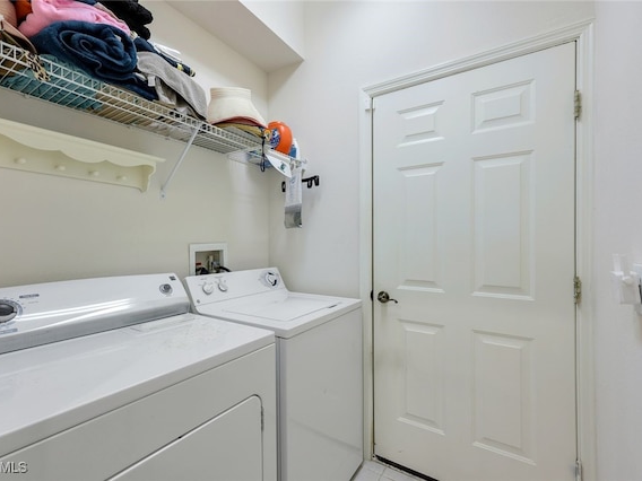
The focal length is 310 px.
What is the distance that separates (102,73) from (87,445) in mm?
1066

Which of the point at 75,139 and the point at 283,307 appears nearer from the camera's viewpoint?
the point at 75,139

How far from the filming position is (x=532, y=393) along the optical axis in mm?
1506

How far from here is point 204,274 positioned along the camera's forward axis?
66.9 inches

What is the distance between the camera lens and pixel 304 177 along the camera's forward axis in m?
2.13

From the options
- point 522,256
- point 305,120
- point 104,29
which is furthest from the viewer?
point 305,120

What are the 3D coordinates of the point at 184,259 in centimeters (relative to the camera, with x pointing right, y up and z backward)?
(-75, -10, -167)

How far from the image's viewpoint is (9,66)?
3.06ft

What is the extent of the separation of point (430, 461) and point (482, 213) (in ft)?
4.56

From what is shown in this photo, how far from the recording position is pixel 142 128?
57.2 inches

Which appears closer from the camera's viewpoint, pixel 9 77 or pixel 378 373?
pixel 9 77

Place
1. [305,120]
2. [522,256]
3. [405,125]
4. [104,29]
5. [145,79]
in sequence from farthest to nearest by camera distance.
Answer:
[305,120], [405,125], [522,256], [145,79], [104,29]

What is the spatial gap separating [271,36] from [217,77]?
1.38ft

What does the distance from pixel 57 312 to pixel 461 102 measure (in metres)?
2.00

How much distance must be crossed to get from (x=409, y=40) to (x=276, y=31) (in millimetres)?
805

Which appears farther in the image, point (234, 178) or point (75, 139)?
point (234, 178)

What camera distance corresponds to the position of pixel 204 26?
179 cm

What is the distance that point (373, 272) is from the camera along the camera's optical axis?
190 cm

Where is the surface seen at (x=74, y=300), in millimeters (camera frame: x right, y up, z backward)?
(-902, -221, -1095)

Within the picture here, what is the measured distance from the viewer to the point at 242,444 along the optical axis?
3.28 feet

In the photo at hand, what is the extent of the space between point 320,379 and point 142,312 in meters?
0.84

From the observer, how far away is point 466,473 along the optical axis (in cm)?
165

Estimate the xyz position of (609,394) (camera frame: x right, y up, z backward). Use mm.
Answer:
(1070, -573, -1184)
